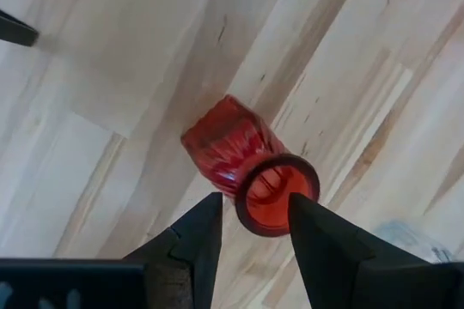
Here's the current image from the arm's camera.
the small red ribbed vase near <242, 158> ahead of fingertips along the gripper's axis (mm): 31
